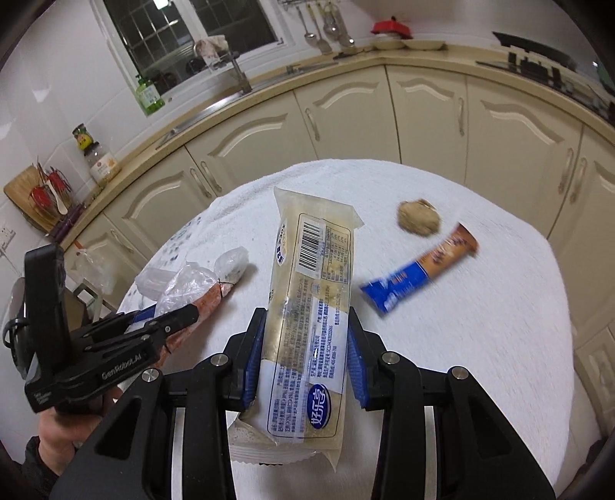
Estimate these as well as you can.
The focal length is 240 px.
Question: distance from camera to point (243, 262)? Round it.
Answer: It's 25 cm away.

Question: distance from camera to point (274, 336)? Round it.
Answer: It's 9 cm away.

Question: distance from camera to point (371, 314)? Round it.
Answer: It's 19 cm away.

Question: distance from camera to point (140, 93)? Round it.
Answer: It's 90 cm away.

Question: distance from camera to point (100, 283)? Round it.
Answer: It's 82 cm away.

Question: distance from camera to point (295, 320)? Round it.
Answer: It's 10 cm away.

